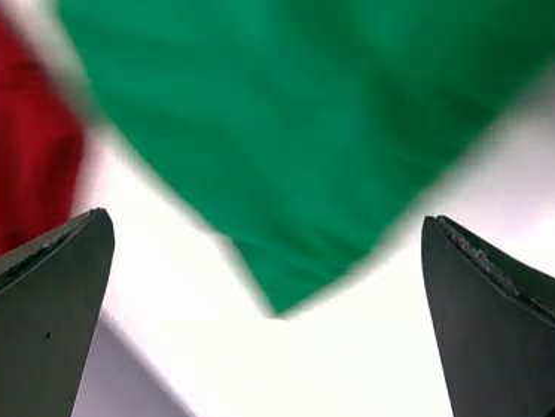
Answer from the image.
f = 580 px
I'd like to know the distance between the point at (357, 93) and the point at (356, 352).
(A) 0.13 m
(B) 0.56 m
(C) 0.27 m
A
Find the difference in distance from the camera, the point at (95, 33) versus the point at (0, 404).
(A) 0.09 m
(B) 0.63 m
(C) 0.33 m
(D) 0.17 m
D
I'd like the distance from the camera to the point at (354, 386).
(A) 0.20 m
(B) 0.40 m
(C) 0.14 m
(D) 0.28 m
D
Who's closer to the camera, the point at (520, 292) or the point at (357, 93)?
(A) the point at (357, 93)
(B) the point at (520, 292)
B
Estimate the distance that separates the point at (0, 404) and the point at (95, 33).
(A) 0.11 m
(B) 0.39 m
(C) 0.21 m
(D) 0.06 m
C
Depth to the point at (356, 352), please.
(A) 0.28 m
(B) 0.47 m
A
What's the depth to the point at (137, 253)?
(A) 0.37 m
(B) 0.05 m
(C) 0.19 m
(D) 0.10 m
A
